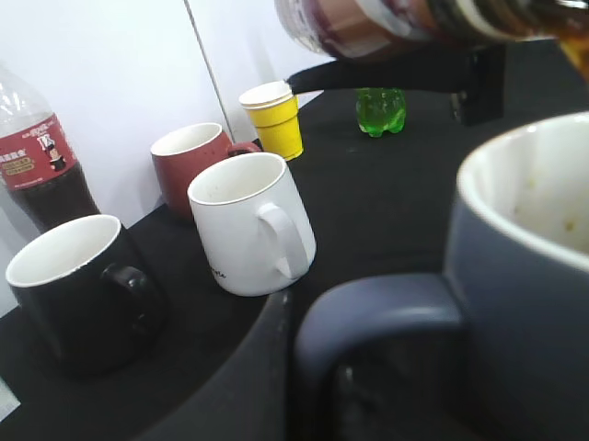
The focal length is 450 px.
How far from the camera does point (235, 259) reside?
342mm

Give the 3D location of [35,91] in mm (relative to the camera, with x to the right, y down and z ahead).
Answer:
(-220, -97, 388)

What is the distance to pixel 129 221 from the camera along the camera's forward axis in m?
0.52

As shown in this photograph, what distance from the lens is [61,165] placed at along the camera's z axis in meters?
0.39

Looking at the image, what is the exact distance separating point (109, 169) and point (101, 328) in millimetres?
235

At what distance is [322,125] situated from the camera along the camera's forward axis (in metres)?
0.64

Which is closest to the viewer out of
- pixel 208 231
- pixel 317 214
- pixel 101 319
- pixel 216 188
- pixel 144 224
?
pixel 101 319

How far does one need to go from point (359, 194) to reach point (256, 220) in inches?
6.07

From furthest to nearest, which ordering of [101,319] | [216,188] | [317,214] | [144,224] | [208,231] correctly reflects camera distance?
[144,224]
[317,214]
[216,188]
[208,231]
[101,319]

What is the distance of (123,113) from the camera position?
1.658 feet

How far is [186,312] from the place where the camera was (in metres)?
0.36

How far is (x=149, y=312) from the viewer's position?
1.011 feet

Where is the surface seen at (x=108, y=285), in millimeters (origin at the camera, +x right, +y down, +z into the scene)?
(-125, 54, 304)

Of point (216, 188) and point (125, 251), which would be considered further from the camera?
point (216, 188)

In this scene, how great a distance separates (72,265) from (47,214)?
0.07 metres

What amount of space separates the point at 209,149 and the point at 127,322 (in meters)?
0.20

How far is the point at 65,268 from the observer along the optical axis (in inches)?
13.90

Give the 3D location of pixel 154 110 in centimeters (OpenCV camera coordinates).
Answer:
(-16.6, -11.1, 53.5)

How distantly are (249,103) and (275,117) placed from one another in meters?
0.04

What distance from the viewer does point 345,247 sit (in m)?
0.38

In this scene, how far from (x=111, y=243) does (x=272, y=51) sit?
465mm

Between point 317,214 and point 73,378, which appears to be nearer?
point 73,378

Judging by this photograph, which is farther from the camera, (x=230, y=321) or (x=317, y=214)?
(x=317, y=214)
